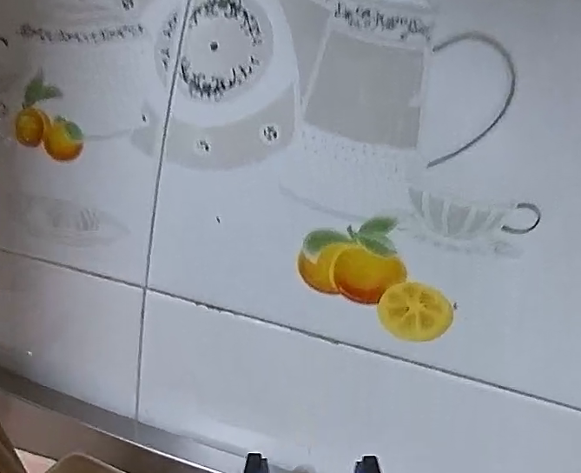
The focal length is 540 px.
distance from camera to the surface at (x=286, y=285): 33 centimeters.
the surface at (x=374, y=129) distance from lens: 30 centimeters.
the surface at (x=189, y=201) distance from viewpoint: 33 centimeters.
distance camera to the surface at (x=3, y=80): 35 centimeters.
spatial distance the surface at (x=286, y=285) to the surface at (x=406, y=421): 12 centimeters.
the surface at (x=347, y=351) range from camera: 33 centimeters.
